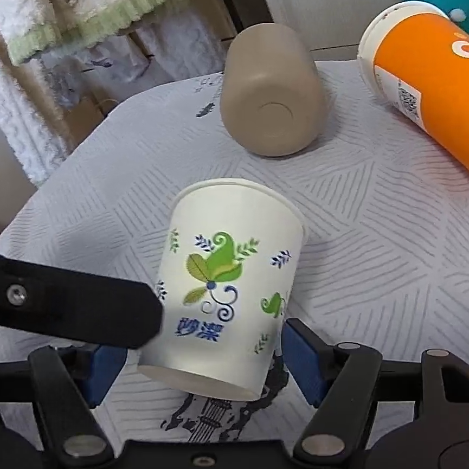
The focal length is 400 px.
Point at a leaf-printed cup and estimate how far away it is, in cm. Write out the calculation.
Pixel: (230, 287)
Edge pixels: (158, 273), (287, 302)
Span in the image = √((287 - 158)² + (302 - 273)²) = 132 px
True span ≈ 4.8 cm
Distance = focal length · true span / span in the image = 400 · 4.8 / 132 = 14.5 cm
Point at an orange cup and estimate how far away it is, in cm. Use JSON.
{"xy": [462, 97], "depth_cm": 17.4}
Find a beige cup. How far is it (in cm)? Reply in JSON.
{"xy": [269, 92], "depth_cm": 24.5}
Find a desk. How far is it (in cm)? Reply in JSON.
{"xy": [442, 293], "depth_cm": 16.4}
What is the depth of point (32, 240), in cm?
34.6
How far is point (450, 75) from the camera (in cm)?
18.1
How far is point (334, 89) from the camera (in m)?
0.32
